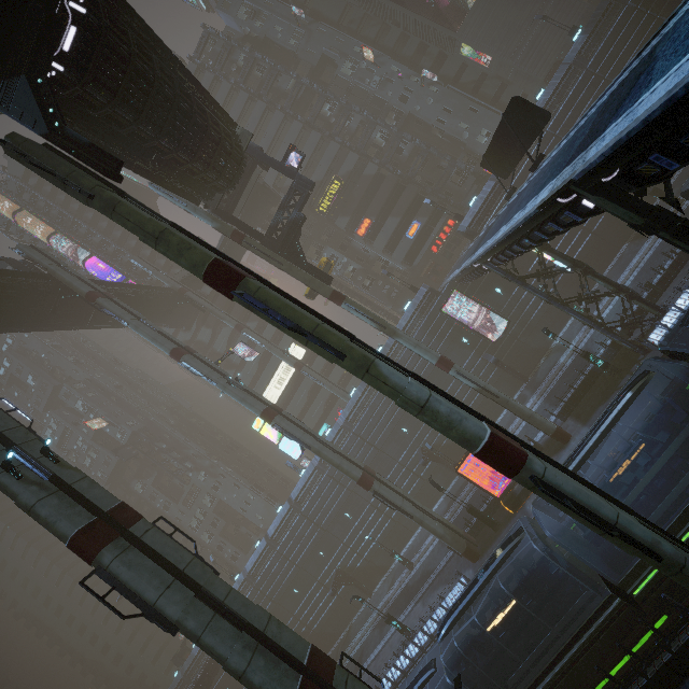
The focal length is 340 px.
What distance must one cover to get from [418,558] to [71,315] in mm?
41563

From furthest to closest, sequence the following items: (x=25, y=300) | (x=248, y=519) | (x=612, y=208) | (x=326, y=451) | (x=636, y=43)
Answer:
(x=248, y=519), (x=636, y=43), (x=25, y=300), (x=326, y=451), (x=612, y=208)

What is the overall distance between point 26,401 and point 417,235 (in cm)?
7623

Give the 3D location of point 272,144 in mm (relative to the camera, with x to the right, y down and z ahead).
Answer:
(-9949, -27753, 47875)

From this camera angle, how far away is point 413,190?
44.7 m

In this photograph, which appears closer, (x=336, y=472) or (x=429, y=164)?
(x=336, y=472)

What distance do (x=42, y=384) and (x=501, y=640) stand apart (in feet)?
254

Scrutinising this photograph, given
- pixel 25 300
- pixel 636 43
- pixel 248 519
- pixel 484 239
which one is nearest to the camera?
pixel 484 239

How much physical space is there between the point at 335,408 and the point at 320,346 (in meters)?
42.9

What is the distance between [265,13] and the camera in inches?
1940

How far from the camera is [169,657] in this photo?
63.6m

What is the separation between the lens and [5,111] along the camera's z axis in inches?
451

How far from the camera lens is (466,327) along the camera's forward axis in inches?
1415

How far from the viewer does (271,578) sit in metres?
42.3

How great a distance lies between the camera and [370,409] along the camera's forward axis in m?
38.3

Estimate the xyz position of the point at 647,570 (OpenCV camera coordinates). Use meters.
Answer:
(10.80, 8.04, 12.28)

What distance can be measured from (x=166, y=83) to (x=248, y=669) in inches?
909

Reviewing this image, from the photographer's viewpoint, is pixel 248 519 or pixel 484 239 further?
pixel 248 519

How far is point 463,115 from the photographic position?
150 ft

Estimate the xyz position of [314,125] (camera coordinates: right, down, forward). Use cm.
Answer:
(-405, -2995, 4709)

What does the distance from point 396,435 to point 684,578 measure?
3027 centimetres

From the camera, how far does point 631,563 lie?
12.5 meters

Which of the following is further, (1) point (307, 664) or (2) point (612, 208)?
(1) point (307, 664)
